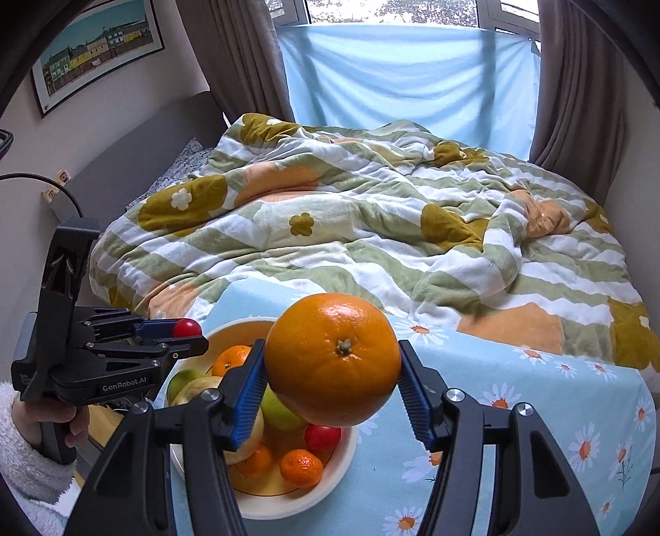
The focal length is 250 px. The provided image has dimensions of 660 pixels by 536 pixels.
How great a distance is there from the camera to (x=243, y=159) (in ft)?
2.695

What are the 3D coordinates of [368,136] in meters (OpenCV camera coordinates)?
(0.157, -0.600, 0.918)

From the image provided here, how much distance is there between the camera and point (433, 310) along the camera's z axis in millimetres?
403

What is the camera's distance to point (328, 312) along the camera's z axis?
10.1 centimetres

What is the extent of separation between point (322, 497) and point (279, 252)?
0.559m

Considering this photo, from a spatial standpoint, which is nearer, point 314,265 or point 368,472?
point 368,472

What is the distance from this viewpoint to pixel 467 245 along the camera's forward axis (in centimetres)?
47.9

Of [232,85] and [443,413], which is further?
[232,85]

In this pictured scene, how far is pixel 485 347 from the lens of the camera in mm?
238

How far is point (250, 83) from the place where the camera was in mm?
963

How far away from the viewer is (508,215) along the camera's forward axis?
1.638 feet

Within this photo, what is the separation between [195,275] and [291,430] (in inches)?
23.07

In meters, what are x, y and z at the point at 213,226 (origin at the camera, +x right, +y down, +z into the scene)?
(-0.336, -0.158, 0.665)

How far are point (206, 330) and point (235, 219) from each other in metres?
0.451

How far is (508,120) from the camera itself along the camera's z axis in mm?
823

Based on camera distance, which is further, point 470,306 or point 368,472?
point 470,306

